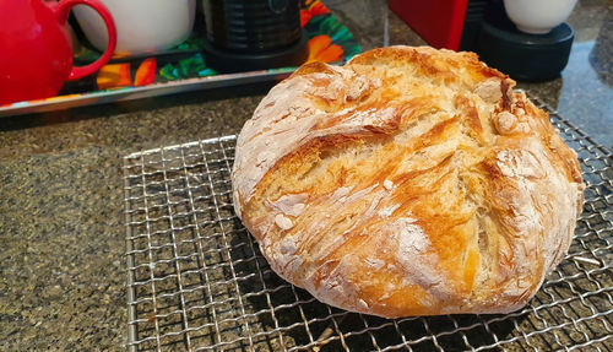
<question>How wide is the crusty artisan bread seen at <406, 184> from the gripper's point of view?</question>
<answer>22.0 cm</answer>
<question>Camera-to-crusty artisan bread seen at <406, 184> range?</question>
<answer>41.3 cm</answer>
